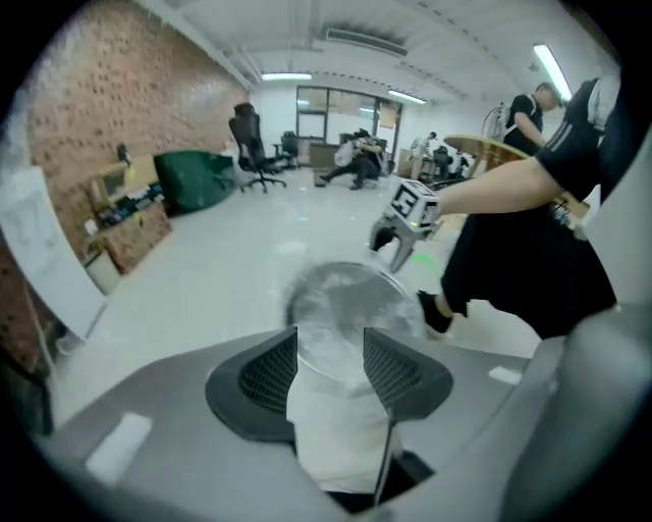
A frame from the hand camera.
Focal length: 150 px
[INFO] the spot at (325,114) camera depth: 3.27 m.
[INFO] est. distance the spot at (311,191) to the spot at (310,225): 1.10 m.
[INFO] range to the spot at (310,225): 1.17 m.
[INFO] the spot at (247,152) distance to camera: 1.56 m.
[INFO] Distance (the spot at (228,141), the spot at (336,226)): 3.15 m.
